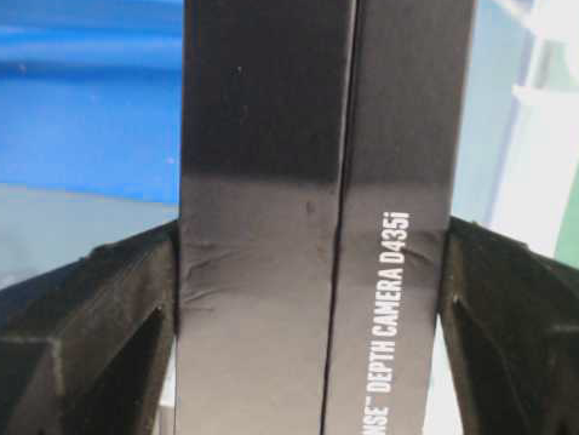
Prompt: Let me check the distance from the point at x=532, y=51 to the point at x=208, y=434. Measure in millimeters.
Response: 151

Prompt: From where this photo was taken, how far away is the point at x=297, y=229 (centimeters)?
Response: 13.7

